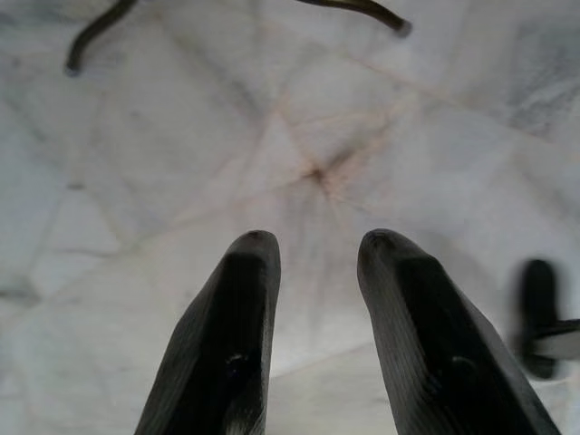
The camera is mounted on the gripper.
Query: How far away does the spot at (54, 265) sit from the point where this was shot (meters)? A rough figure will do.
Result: 0.77 meters
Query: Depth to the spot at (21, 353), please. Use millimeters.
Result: 766 millimeters
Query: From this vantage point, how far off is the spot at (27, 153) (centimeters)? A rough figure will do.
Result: 81 centimeters
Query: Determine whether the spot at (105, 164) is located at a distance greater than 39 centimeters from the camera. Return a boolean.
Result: true
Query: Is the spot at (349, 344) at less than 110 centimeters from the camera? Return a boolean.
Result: true
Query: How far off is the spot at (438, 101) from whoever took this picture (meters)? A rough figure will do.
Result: 0.67 meters
